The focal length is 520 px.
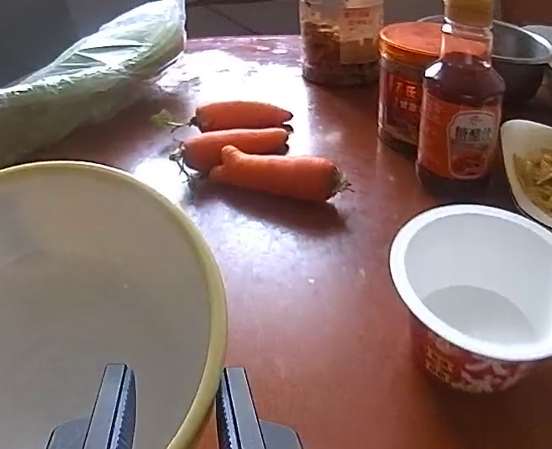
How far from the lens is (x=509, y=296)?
0.897 feet

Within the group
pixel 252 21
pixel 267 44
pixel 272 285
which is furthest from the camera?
pixel 252 21

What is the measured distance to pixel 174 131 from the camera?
19.43 inches

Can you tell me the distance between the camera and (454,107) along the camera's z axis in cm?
34.3

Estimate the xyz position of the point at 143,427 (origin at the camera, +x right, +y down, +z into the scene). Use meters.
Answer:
(-0.034, 0.055, 0.129)

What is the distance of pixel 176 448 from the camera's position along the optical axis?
101 millimetres

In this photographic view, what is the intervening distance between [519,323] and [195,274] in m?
0.200

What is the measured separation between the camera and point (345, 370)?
266 mm

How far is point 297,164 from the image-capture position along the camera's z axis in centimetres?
37.3

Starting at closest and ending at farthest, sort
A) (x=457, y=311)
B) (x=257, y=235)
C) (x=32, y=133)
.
(x=457, y=311), (x=257, y=235), (x=32, y=133)

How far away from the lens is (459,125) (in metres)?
0.348

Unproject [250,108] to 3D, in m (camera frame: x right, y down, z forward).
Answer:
(-0.021, -0.107, 0.468)

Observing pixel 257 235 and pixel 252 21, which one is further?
pixel 252 21

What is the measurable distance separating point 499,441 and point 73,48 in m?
0.541

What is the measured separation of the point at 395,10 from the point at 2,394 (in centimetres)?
140.7

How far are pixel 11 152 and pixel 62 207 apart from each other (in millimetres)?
338

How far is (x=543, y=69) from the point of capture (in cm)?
48.2

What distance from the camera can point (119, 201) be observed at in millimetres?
151

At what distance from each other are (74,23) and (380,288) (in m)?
1.374

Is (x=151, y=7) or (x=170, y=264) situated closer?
(x=170, y=264)

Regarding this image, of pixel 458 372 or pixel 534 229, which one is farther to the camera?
pixel 534 229

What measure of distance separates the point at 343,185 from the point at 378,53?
10.08 inches

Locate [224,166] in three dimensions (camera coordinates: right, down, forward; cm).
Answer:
(-3.9, -4.4, 39.7)
